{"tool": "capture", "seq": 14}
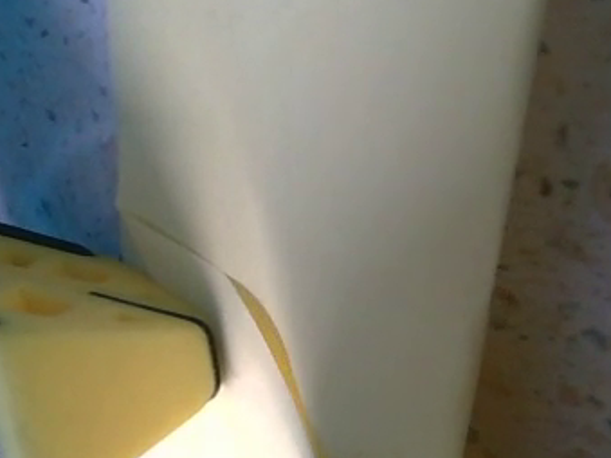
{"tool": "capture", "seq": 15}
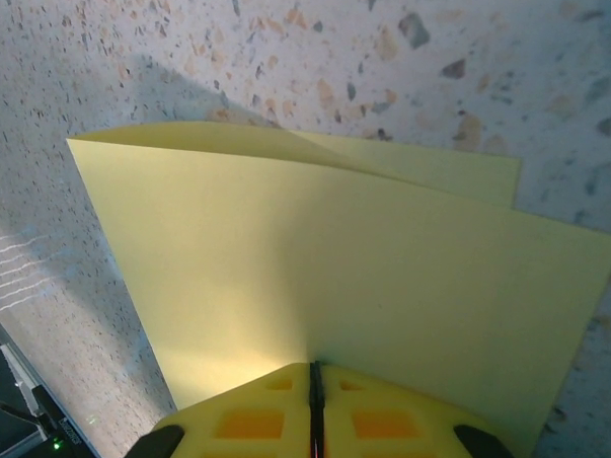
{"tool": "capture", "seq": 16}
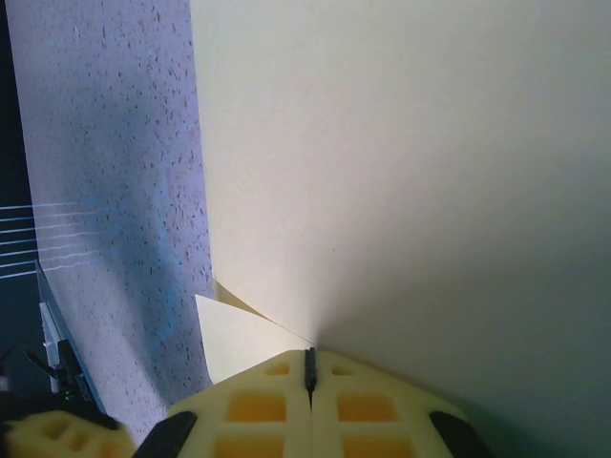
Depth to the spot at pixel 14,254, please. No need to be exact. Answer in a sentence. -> The spot at pixel 14,254 sits about 57cm away.
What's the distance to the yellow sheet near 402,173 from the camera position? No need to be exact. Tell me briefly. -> Looks like 7cm.
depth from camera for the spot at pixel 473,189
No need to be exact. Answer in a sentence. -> It's about 6cm away.
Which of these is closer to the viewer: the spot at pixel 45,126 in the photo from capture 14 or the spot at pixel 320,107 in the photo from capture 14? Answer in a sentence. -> The spot at pixel 320,107 in the photo from capture 14 is closest.
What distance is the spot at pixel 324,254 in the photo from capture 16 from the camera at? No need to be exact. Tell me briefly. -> Maybe 9cm.
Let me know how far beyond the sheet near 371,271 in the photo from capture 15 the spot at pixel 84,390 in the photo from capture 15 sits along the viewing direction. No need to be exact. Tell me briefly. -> by 23cm
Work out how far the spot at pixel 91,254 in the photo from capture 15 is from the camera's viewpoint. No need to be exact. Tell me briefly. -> About 17cm from the camera.
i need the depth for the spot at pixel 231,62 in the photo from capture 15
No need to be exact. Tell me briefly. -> Maybe 8cm.
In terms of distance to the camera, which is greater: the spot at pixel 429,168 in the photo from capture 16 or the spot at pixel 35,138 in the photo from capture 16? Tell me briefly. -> The spot at pixel 35,138 in the photo from capture 16.
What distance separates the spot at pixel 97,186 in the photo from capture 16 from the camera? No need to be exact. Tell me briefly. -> 24cm from the camera.
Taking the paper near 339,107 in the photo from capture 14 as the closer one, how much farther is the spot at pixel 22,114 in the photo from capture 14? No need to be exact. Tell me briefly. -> 8cm behind.
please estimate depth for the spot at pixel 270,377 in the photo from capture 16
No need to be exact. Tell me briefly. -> Close to 8cm.
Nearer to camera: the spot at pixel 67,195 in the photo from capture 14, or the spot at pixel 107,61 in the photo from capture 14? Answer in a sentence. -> Pretty sure it's the spot at pixel 107,61 in the photo from capture 14.
